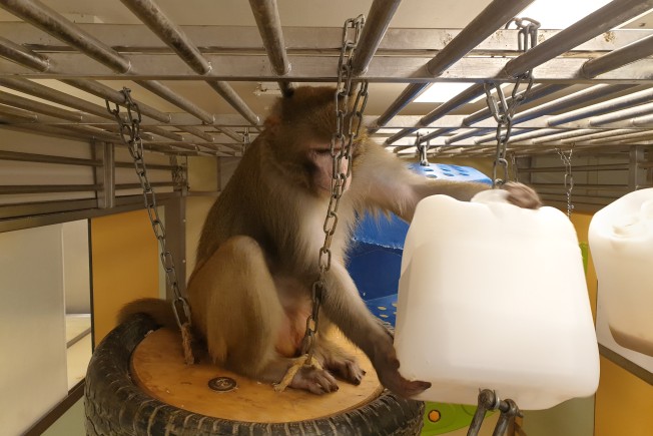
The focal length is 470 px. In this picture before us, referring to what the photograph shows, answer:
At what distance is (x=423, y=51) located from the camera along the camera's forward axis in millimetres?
959

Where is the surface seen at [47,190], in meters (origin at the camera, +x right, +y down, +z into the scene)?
(-1.29, -0.13, 2.19)

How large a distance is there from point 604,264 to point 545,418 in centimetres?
371

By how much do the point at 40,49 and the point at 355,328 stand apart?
36.5 inches

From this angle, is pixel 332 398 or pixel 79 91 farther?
pixel 79 91

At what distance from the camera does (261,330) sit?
126cm

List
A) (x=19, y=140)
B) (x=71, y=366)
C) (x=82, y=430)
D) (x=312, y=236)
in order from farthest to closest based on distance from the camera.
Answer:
(x=71, y=366) > (x=82, y=430) > (x=19, y=140) > (x=312, y=236)

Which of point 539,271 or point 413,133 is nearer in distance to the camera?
point 539,271

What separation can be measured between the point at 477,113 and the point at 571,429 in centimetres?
307

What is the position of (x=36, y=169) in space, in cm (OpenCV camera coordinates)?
(-130, -22, 212)

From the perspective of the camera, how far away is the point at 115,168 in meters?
2.88

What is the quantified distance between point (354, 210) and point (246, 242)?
0.50 meters

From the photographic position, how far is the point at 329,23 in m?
1.83

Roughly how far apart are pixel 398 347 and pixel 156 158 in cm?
333

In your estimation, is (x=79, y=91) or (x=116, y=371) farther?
(x=79, y=91)

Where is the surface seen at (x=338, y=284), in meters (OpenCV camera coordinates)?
(0.03, 0.18, 1.28)

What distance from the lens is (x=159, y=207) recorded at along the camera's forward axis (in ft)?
13.9

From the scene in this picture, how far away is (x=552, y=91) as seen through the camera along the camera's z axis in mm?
1179

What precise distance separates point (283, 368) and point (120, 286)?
3075 millimetres

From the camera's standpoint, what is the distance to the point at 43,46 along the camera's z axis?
0.91 metres

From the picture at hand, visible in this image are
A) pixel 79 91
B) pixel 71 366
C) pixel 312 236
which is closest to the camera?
pixel 312 236

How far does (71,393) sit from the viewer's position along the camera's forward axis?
2871 millimetres

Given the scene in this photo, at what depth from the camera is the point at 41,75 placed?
36.5 inches
